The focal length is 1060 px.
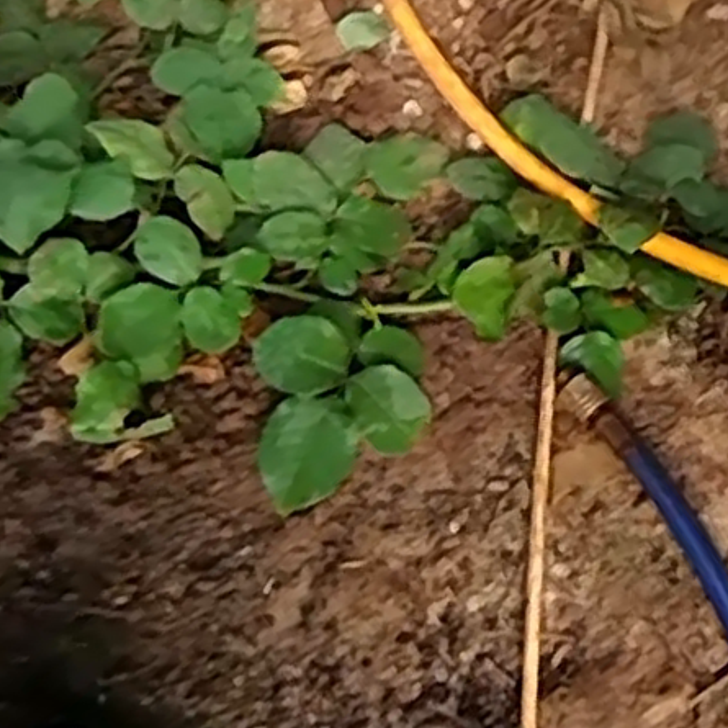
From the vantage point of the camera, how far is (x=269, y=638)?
488 mm

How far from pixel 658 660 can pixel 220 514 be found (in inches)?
8.61

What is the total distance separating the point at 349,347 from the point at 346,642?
14.2 centimetres

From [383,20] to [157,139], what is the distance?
0.600 ft

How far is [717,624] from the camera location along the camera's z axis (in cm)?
50.4

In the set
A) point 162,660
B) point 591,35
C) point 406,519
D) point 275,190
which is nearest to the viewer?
point 162,660

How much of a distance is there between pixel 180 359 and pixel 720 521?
28.3cm

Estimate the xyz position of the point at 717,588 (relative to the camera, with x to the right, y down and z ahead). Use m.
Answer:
(0.170, 0.108, 0.501)

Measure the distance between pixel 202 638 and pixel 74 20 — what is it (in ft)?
1.360

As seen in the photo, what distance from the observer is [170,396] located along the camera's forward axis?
53.6 cm

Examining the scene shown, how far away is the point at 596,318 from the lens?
55.4cm

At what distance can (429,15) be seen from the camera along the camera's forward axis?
66.3 cm

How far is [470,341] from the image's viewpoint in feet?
1.828

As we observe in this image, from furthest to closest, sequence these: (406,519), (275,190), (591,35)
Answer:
(591,35) > (275,190) > (406,519)

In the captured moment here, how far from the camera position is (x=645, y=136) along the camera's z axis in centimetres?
62.1

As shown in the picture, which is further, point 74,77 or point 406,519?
point 74,77

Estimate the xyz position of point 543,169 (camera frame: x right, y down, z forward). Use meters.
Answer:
(0.101, -0.109, 0.584)

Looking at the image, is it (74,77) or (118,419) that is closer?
(118,419)

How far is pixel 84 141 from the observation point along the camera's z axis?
1.790ft

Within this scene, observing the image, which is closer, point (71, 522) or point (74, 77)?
point (71, 522)

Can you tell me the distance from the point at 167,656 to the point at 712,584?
0.836 ft

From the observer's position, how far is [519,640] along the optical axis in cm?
50.0

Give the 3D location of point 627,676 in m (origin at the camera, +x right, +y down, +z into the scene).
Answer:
(0.124, 0.147, 0.493)
